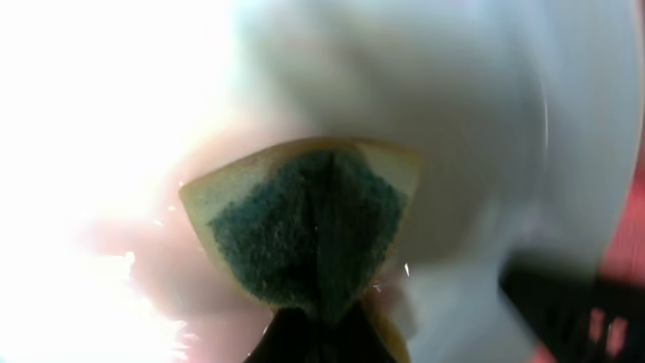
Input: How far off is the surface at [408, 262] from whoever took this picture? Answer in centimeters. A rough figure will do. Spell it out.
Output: eleven centimetres
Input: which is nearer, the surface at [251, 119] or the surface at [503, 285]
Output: the surface at [251, 119]
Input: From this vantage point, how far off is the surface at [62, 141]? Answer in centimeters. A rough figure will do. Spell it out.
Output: seven centimetres
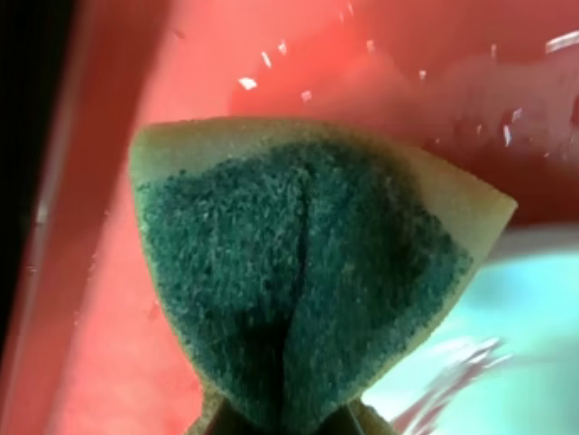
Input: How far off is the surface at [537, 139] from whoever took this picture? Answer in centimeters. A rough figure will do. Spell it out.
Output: thirteen centimetres
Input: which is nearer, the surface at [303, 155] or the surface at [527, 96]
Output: the surface at [303, 155]
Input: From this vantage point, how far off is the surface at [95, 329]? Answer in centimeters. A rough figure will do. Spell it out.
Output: fifteen centimetres
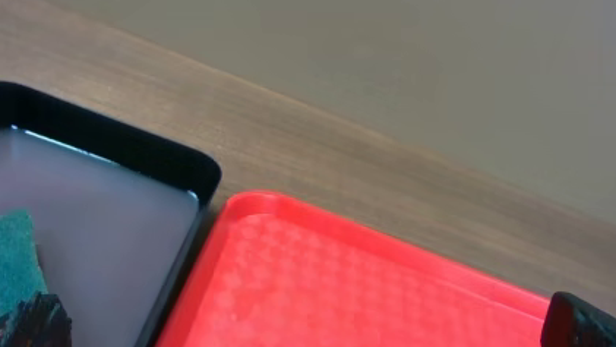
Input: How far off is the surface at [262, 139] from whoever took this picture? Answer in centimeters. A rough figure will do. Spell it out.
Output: forty-nine centimetres
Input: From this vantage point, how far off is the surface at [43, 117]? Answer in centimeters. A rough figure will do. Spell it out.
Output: thirty-five centimetres
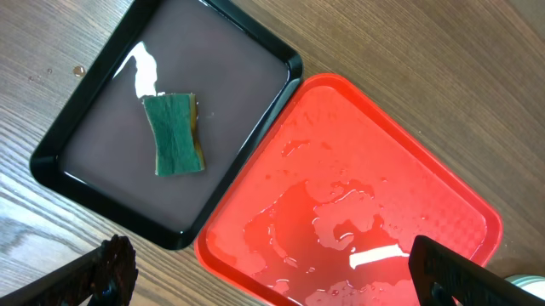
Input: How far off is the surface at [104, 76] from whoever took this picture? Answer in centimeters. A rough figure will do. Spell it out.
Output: thirty centimetres
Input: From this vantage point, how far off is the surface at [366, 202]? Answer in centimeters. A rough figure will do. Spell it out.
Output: thirty-nine centimetres
